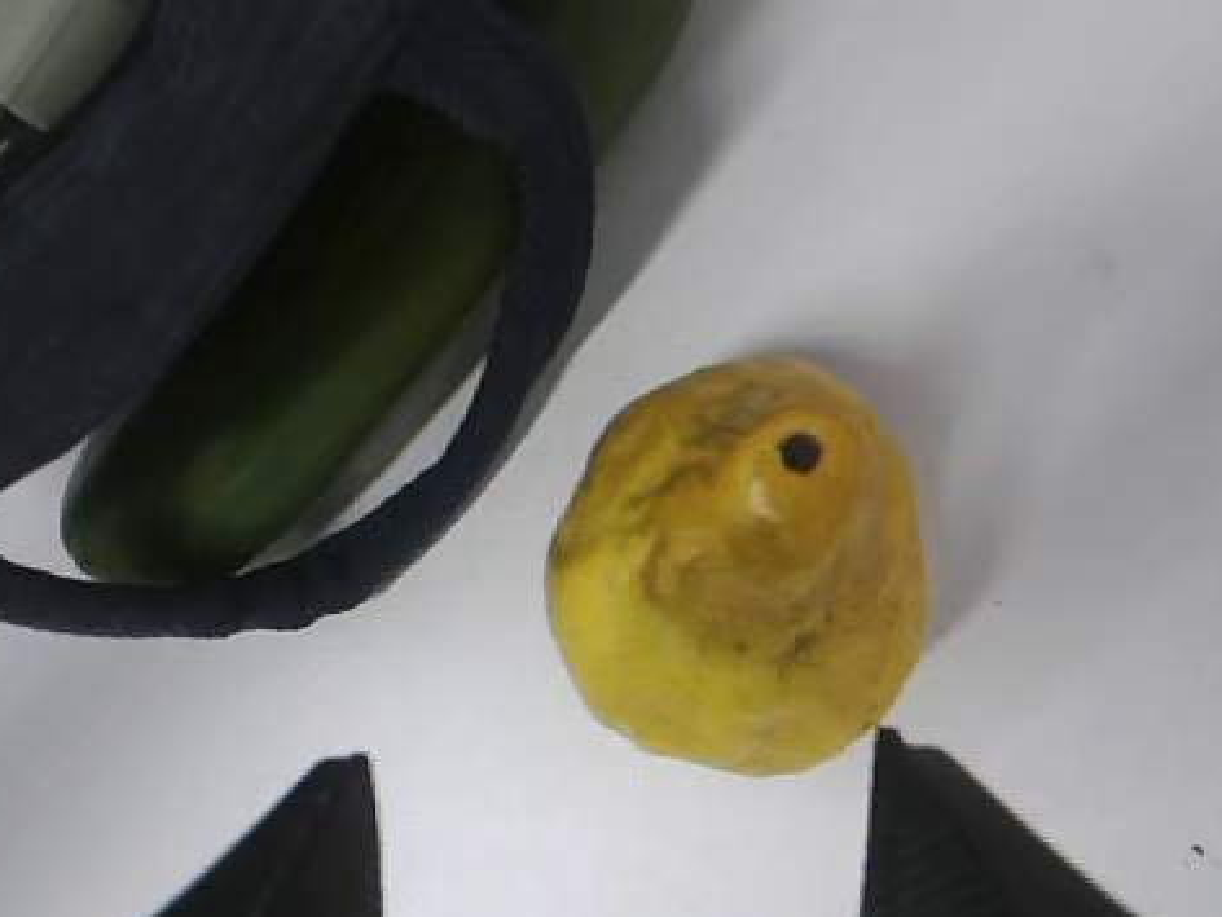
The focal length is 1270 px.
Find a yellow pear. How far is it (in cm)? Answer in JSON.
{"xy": [736, 555], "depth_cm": 19.9}
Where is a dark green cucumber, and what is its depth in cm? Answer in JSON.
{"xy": [384, 260], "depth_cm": 24.0}
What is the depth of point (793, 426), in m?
0.20
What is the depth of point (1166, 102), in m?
0.25
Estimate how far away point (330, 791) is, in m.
0.11
